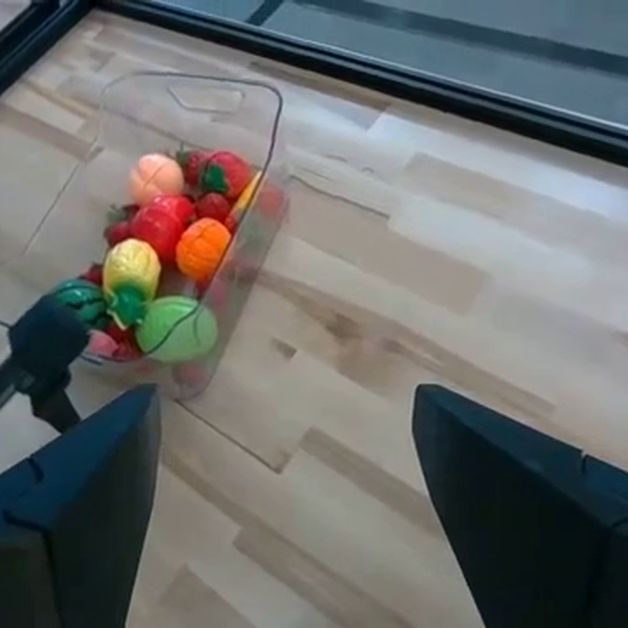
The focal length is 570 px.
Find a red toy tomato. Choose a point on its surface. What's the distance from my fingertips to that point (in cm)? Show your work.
Where the fingertips would meet: at (304, 409), depth ~ 10.9 cm
Red toy tomato: at (156, 225), depth ~ 46.9 cm
Forward = object depth - fingertip depth = 46.9 - 10.9 = 36.0 cm
Right of the fingertips ~ -8.7 cm
Down from the fingertips ~ -8.9 cm
Total distance = sqrt(forward**2 + right**2 + down**2) = sqrt(36.0**2 + (-8.7)**2 + (-8.9)**2) = 38.1 cm
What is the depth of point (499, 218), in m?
0.464
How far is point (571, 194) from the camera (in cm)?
45.9
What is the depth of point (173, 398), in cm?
45.5
